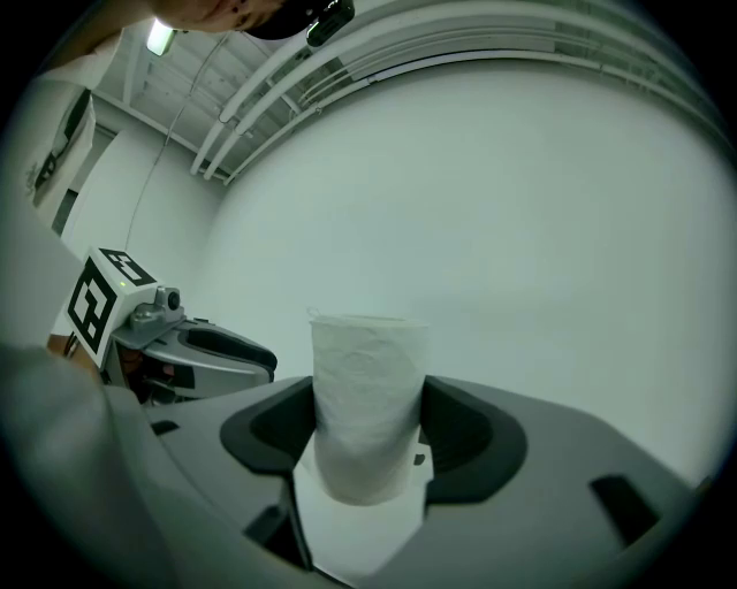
**Question:** Under 0.2 meters from the camera, the surface at (507, 266)?
**Answer:** No.

**Question:** Is it the roll or the surface at (380, 303) that's closer to the camera?
**Answer:** The roll.

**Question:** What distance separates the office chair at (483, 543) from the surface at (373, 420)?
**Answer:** There isn't an office chair in this view.

**Question:** The surface at (518, 245) vs the surface at (261, 144), which is nearer the lens?
**Answer:** The surface at (518, 245).

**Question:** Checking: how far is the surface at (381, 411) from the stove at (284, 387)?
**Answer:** There isn't a stove in this view.

